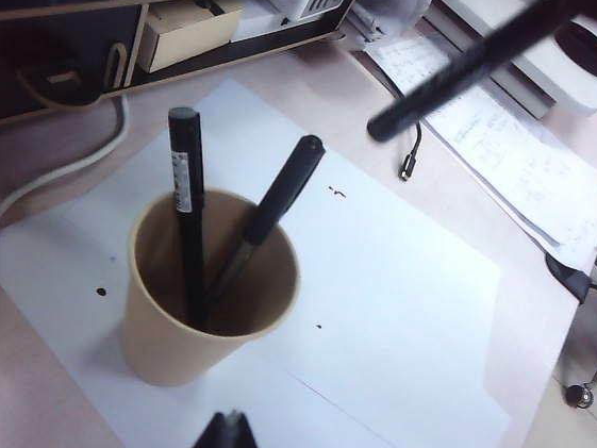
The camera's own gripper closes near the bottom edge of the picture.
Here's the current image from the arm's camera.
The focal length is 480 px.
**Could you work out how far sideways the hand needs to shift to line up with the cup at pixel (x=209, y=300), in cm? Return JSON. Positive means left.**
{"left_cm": 2.8}

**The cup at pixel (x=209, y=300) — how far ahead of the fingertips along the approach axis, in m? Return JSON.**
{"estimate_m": 0.135}

